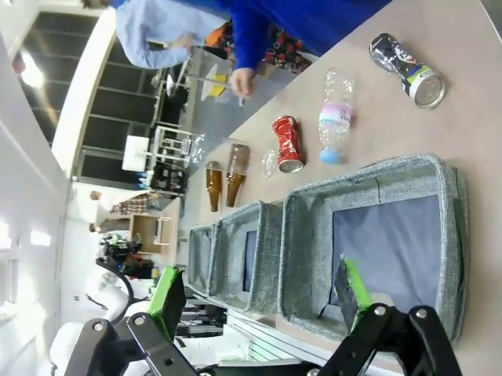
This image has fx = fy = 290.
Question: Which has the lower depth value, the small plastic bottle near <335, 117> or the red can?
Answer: small plastic bottle

